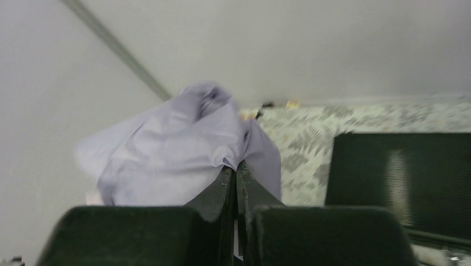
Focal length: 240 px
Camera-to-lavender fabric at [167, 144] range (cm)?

16.9 centimetres

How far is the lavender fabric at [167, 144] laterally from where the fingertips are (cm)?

left 4.9 centimetres

